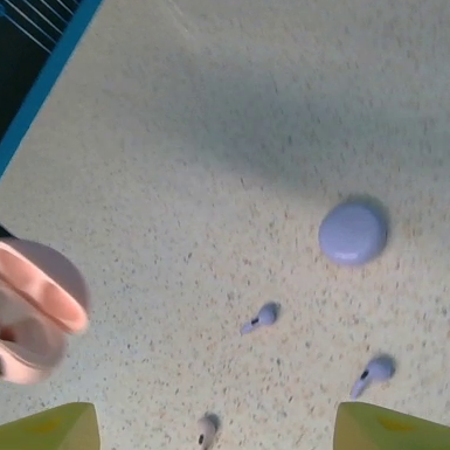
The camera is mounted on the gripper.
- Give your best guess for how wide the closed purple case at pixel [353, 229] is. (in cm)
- 5.0 cm.
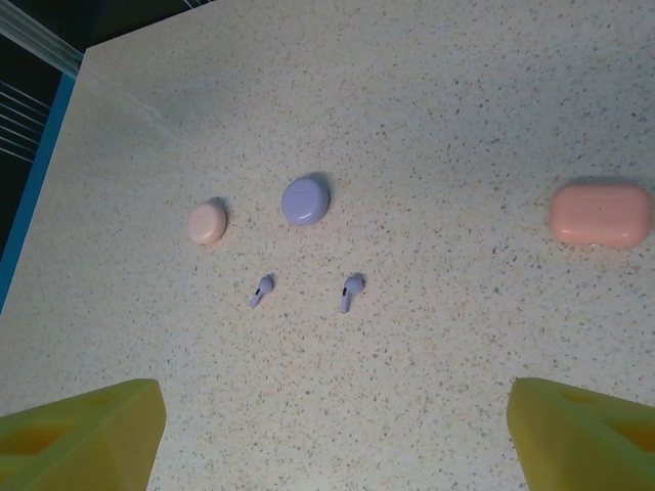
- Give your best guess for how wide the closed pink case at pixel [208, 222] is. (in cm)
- 4.8 cm.
